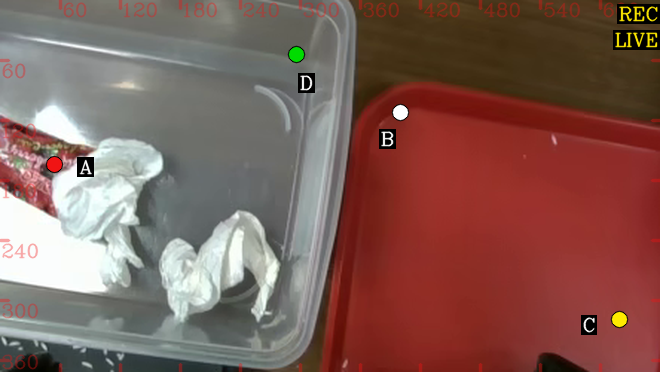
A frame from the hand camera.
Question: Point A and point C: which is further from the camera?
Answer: point C

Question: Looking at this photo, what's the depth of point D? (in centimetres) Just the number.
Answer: 31.8

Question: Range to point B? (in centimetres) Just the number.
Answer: 34.6

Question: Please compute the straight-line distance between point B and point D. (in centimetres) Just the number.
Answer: 8.4

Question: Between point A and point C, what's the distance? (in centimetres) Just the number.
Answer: 38.9

